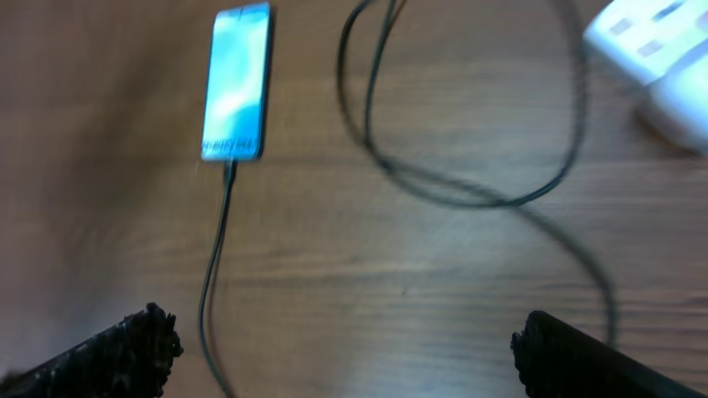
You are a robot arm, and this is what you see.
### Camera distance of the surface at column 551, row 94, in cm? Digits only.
26.5

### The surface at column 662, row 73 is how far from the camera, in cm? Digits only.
21.9

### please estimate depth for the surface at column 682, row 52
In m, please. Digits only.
0.216

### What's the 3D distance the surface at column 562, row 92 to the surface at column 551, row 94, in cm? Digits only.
0.7

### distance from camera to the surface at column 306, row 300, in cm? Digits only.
32.7

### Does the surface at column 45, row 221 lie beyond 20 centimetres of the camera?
yes

